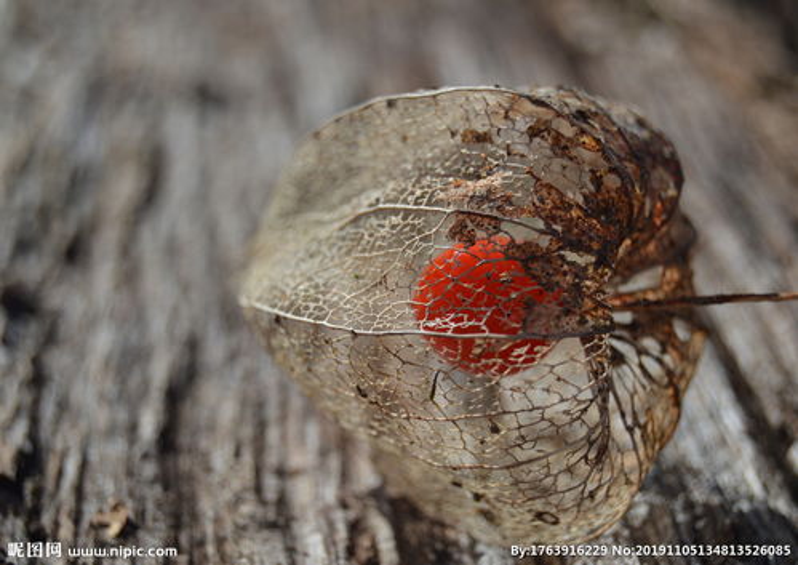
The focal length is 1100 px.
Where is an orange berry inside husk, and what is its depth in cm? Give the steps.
Pixel: (480, 308)
Opposite edges: (445, 250), (518, 372)
Size in the image = √((518 − 445)² + (372 − 250)²) = 142 px
Actual size ≈ 1.3 cm
Depth = focal length × actual size ÷ size in the image = 1100 × 1.3 ÷ 142 = 10.1 cm
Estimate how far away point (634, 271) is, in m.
0.109
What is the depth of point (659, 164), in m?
0.106
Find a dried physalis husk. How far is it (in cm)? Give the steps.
Pixel: (488, 300)
Opposite edges: (351, 111), (629, 501)
Size in the image = √((629 − 351)² + (501 − 111)²) = 479 px
Actual size ≈ 4.5 cm
Depth = focal length × actual size ÷ size in the image = 1100 × 4.5 ÷ 479 = 10.3 cm
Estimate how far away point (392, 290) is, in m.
0.102
